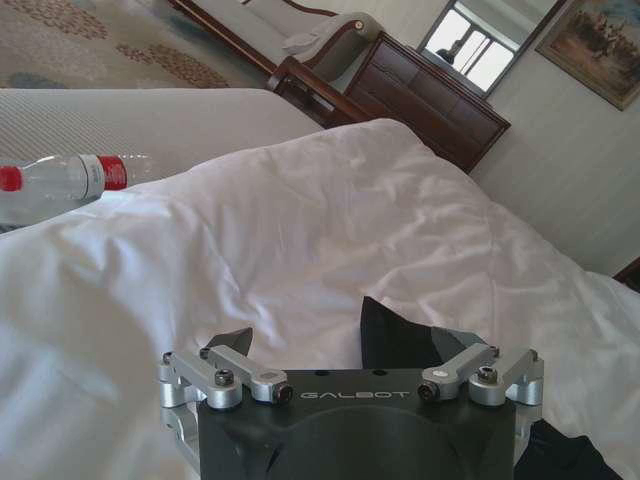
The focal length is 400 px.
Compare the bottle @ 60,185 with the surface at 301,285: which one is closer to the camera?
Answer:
The surface at 301,285.
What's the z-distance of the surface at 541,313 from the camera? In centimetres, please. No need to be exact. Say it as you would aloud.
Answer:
Eighty centimetres.
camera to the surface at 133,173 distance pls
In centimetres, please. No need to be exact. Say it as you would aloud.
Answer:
Sixty-one centimetres.
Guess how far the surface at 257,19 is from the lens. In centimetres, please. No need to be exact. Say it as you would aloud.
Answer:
Three hundred sixteen centimetres.
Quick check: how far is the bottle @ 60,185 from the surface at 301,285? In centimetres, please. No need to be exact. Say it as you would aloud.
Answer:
Thirty-seven centimetres.
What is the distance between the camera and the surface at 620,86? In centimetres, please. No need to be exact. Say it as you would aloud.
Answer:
Two hundred eighty-eight centimetres.
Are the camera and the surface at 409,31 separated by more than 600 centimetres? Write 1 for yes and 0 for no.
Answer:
0
